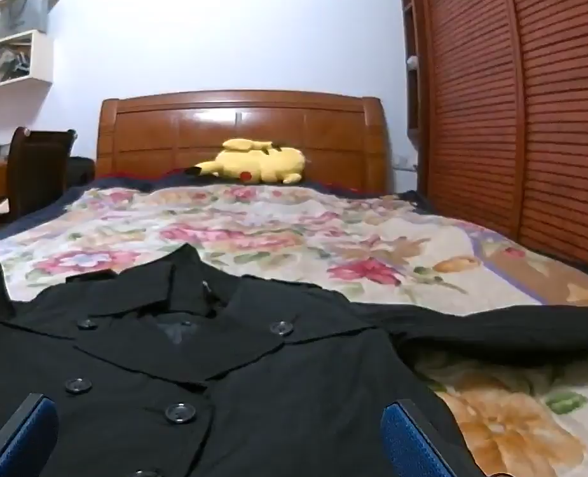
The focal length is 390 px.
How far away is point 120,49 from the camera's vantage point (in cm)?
180.6

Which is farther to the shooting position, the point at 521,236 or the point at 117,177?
the point at 117,177

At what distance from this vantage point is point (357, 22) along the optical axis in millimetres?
1887

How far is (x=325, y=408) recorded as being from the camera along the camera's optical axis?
10.40 inches

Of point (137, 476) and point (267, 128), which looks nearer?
point (137, 476)

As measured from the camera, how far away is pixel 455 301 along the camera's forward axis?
0.54m

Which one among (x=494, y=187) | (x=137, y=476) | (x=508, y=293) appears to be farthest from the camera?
(x=494, y=187)

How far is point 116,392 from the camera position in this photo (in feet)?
0.91

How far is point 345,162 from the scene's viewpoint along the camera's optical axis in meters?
1.90

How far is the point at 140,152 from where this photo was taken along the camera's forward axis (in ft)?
5.95

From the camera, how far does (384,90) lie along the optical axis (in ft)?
6.46

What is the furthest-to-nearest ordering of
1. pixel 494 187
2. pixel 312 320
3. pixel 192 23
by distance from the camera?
pixel 192 23, pixel 494 187, pixel 312 320

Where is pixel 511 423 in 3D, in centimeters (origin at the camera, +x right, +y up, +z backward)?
(19.1, -14.4, -26.6)

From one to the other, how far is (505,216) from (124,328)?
1.05 metres

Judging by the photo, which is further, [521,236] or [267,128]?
[267,128]

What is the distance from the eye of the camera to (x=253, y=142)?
5.700 feet

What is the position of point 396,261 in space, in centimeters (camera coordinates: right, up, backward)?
(20.0, -4.0, -74.6)

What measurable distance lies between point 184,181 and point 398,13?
4.964 ft

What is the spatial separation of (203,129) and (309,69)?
0.64 meters

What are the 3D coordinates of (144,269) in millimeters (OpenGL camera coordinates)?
(-212, -42, -529)

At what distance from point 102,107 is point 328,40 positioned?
1.24 m

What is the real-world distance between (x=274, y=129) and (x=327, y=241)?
3.617ft

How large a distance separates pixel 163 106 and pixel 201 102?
19.6cm
